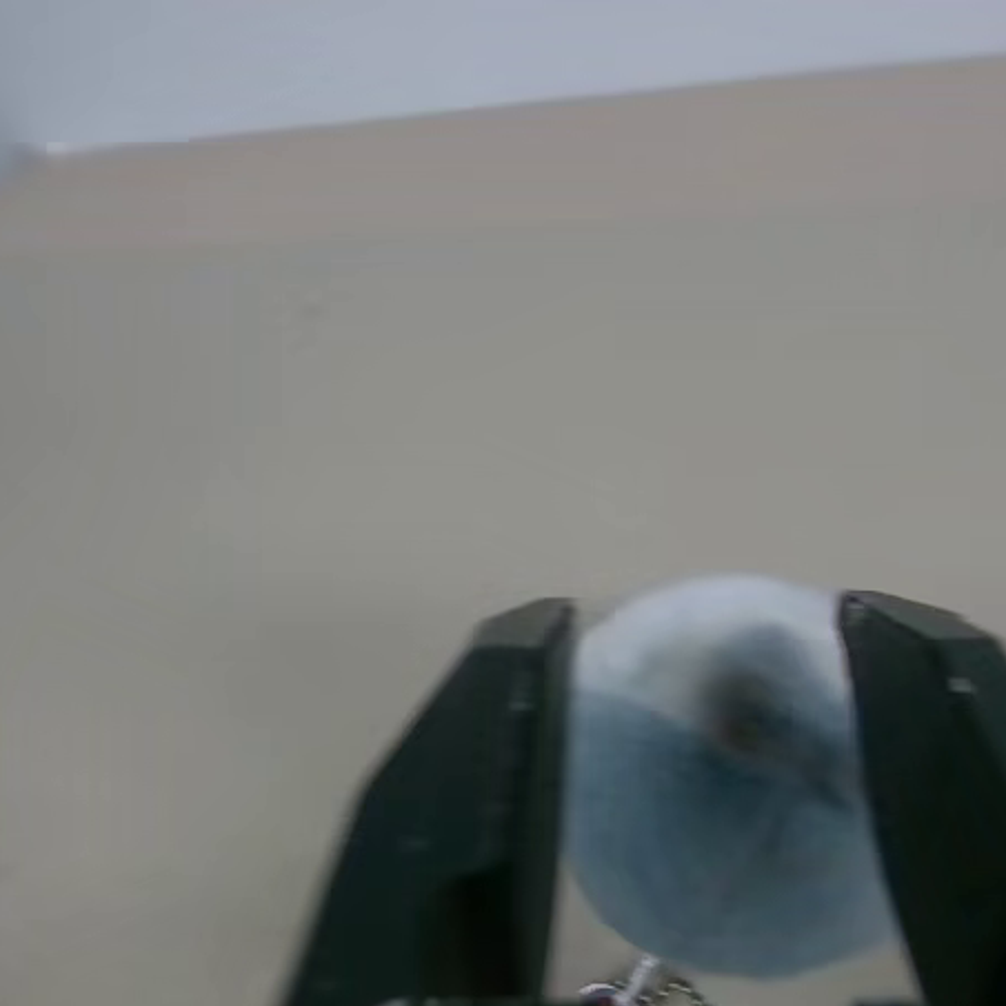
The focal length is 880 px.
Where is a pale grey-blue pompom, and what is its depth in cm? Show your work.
Pixel: (716, 767)
Edges: (677, 584), (744, 974)
Size in pixels = √((744 − 677)² + (974 − 584)²) = 396 px
Physical size ≈ 4.5 cm
Depth = focal length × physical size ÷ size in pixels = 880 × 4.5 ÷ 396 = 10.0 cm
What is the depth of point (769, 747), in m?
0.102
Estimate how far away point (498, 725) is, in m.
0.069
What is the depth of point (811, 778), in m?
0.101
